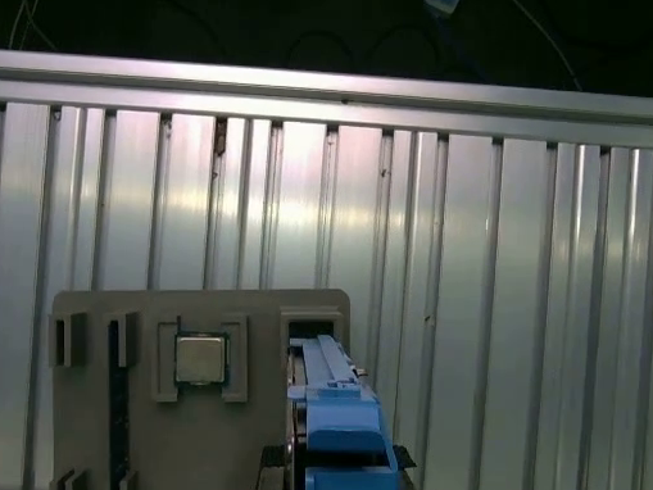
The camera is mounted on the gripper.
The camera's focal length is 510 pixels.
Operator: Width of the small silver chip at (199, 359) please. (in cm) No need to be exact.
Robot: That'd be about 3 cm.
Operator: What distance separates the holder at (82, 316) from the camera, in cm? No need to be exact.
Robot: I'd say 35 cm.
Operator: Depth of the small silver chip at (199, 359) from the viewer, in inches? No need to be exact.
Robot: 13 in, roughly.
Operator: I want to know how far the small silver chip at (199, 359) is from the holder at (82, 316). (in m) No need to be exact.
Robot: It comes to 0.09 m.
